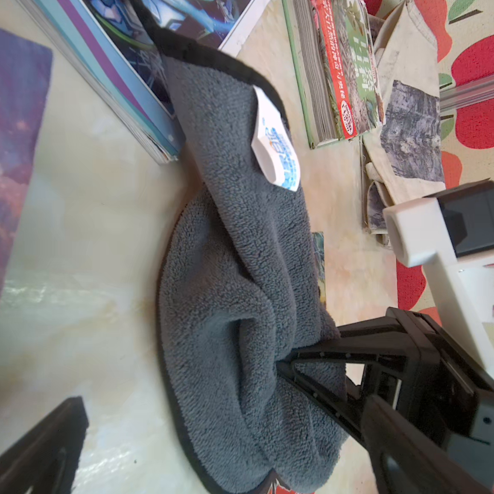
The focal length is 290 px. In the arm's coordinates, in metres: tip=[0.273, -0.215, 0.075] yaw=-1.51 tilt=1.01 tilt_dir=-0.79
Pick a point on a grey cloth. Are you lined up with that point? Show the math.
Grey cloth: at (227, 283)
Going straight down, the gripper lands at: (122, 372)
Error right in the picture ≈ 0.035 m
Error up in the picture ≈ 0.039 m
Picture right, in the arm's axes = (cos(yaw), sin(yaw)) = (cos(-1.51), sin(-1.51)) = (0.061, -0.998)
Picture up, in the arm's axes = (-sin(yaw), cos(yaw)) = (0.998, 0.061)
Move = error right × picture right + error up × picture up = 0.035 × (0.061, -0.998) + 0.039 × (0.998, 0.061) = (0.041, -0.033) m
New position = tip + move = (0.273, -0.215) + (0.041, -0.033) = (0.314, -0.248) m
Distance to move = √(0.041² + (-0.033)²) = 0.053 m
Lined up (within 0.02 m)? 0.053 ≥ 0.02, so no
